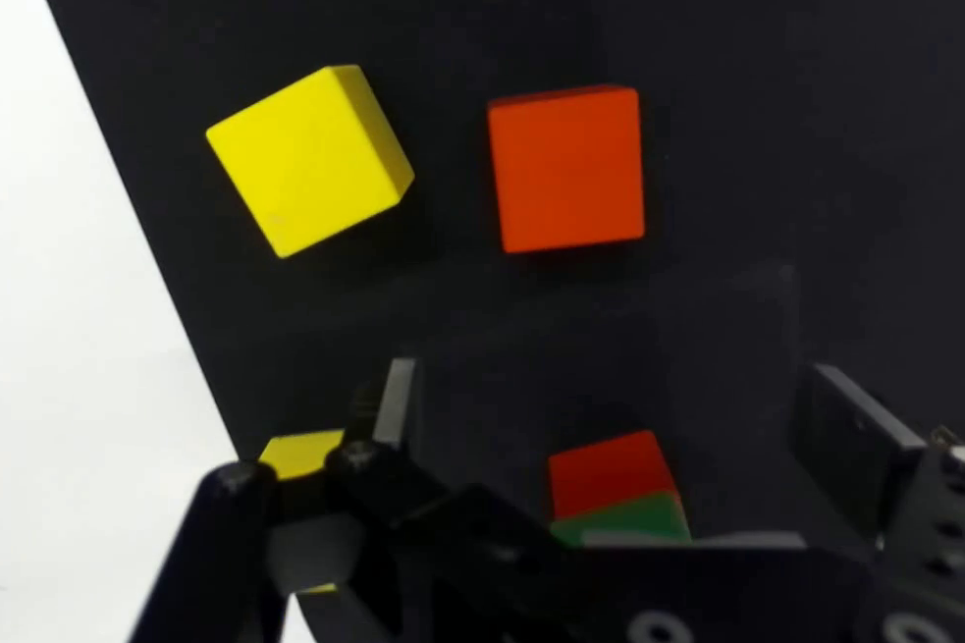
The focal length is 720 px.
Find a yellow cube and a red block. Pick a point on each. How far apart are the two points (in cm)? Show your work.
Yellow cube: at (309, 153), depth ~ 24.3 cm
Red block: at (606, 472), depth ~ 30.9 cm
Offset across the image ~ 16.7 cm
Depth offset = 30.9 - 24.3 = 6.6 cm
Total distance = sqrt(offset across the image**2 + depth offset**2) = sqrt(16.7**2 + 6.6**2) = 18.0 cm
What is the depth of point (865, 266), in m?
0.31
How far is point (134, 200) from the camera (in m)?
0.30
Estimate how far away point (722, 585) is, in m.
0.09
